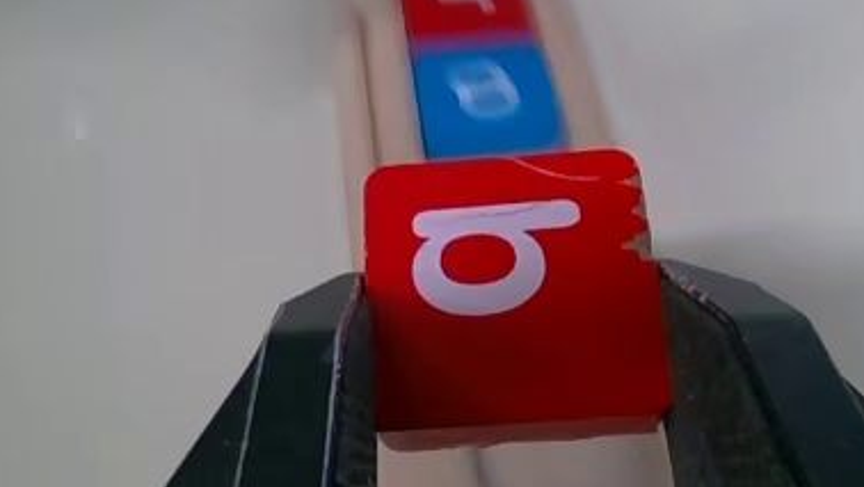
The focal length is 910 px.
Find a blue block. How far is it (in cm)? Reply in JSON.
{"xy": [483, 94], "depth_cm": 21.0}
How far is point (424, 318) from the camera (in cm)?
9.9
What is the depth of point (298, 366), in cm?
7.3
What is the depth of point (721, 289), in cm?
8.7
